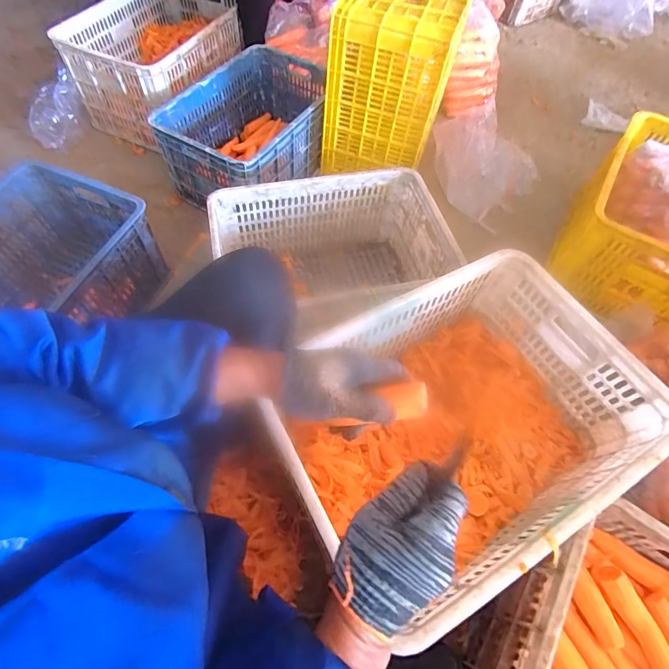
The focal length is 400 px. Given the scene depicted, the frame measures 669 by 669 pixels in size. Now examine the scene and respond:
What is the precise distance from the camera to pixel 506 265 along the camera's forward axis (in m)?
0.87

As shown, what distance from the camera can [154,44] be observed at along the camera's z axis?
144.3 cm

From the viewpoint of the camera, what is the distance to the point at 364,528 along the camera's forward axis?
35.4 cm

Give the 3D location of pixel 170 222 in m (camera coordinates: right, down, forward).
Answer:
(-0.548, -0.377, 1.294)

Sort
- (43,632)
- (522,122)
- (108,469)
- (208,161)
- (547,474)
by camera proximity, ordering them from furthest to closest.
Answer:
(522,122), (208,161), (547,474), (108,469), (43,632)

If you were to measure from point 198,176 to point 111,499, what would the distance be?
109.3 centimetres

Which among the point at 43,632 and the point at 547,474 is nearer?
the point at 43,632

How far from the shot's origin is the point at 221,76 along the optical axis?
4.007ft

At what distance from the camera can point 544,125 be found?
5.361 ft

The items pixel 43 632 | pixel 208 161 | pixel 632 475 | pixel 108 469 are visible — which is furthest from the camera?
pixel 208 161

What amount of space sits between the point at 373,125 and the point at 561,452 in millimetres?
965

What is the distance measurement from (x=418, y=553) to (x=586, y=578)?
0.53 metres

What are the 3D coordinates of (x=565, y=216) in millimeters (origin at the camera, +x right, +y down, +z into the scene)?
(744, -387, 1313)

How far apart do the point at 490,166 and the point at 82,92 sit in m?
1.50

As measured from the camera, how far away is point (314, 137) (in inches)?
48.64

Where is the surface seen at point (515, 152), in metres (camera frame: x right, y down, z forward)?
(0.681, -0.693, 1.499)

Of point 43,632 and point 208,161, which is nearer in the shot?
point 43,632

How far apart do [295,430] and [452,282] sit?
0.45 m

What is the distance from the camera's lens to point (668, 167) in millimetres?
1061

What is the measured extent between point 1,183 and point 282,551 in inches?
42.04

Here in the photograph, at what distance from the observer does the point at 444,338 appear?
103.6 centimetres

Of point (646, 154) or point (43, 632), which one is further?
point (646, 154)

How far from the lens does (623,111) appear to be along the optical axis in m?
1.70
